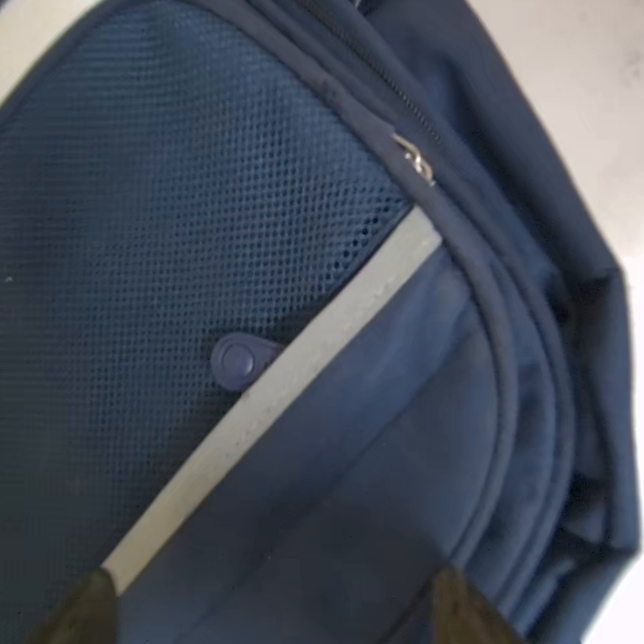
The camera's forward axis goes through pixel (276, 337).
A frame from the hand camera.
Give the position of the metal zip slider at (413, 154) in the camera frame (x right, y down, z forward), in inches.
[1.3, -1.6, 4.1]
